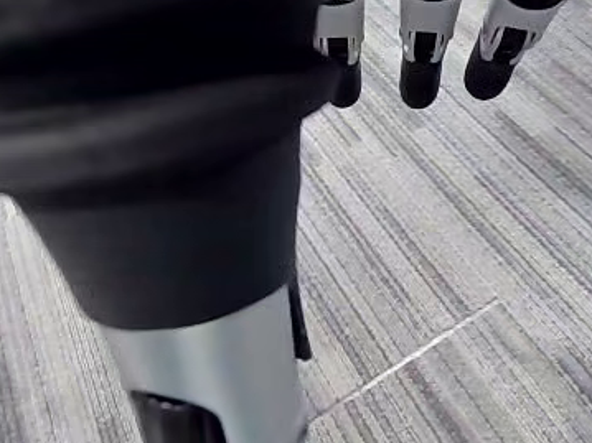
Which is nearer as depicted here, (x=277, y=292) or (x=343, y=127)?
(x=277, y=292)

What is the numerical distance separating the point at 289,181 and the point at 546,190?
601 millimetres

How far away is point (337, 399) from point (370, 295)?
120mm

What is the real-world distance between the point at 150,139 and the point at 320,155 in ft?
2.138

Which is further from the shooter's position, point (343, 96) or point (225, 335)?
point (343, 96)

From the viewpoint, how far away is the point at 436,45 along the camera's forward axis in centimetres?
17.6

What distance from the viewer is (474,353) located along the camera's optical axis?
0.507 m

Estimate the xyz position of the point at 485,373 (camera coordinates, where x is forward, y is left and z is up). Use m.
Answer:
(0.495, -0.193, -0.155)

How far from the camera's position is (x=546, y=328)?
50.0cm

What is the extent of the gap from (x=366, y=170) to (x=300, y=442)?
23.86 inches

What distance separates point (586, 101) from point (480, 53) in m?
0.582

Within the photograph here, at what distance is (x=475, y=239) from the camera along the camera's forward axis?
573 mm

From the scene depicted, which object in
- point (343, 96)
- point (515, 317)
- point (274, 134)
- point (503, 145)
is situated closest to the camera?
point (274, 134)

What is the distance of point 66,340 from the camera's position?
64.3 cm

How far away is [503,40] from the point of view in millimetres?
144

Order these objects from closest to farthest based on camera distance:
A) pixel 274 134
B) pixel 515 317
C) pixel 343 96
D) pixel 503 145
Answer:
pixel 274 134 < pixel 343 96 < pixel 515 317 < pixel 503 145

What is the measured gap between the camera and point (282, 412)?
0.067 m

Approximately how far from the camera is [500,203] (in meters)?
0.588

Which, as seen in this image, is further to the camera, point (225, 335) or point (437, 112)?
point (437, 112)

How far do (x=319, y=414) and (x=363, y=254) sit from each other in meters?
0.189

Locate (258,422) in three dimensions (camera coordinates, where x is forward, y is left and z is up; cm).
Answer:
(6.5, 0.5, -2.6)

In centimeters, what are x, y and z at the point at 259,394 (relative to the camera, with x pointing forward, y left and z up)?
(6.4, 0.5, -2.2)

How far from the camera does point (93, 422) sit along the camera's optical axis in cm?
57.9
